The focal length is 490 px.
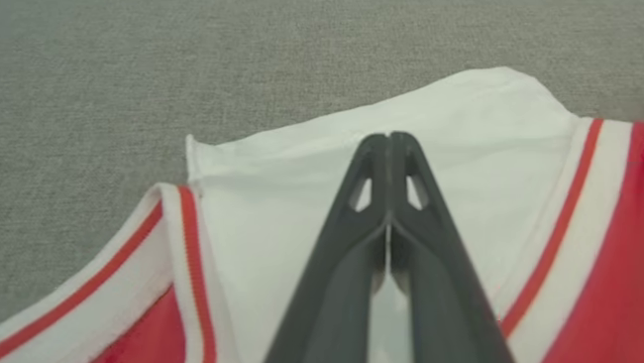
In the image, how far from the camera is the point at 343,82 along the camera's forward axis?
19.1 cm

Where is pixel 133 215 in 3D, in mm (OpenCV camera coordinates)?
(-56, 10, 153)

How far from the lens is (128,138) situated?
18.0 centimetres

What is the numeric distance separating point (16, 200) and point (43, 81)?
0.063 meters

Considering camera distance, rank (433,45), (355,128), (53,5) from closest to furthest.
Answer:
1. (355,128)
2. (433,45)
3. (53,5)

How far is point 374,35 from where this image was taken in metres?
0.211

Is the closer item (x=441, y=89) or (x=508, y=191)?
(x=508, y=191)

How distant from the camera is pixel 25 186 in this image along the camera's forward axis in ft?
0.555

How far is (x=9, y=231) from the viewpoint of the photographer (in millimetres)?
159

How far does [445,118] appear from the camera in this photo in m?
0.168

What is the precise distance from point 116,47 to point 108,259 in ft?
0.381

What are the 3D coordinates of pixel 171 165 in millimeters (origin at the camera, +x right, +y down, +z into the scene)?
(-50, -6, 170)

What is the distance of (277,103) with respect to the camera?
186mm

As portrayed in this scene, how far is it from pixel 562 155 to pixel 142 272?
128 mm

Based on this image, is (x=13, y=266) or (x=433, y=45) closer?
(x=13, y=266)

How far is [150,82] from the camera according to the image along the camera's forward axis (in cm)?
19.9

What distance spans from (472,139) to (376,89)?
0.150ft

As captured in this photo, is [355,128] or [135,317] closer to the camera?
[135,317]

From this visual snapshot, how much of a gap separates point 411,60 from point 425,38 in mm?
19

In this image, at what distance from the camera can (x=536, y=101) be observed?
0.165 m

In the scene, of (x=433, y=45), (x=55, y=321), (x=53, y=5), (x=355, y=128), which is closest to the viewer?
(x=55, y=321)

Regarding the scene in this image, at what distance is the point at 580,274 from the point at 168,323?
10.7 cm

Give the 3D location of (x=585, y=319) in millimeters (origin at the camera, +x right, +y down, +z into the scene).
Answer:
(64, 34, 116)
